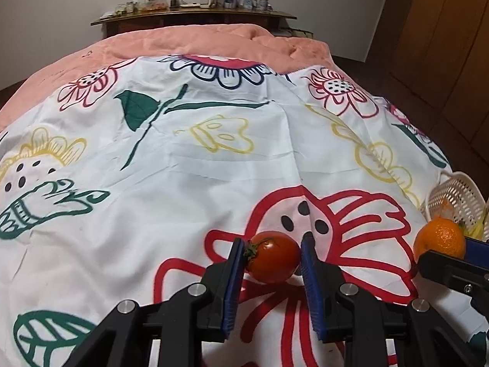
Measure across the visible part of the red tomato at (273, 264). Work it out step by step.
True span ≈ 2.8 cm
Edge pixels: (273, 231), (273, 284)
Apparent span = 284 - 231 = 53 px
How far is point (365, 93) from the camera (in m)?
0.51
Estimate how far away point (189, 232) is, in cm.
14.5
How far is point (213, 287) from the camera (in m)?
0.08
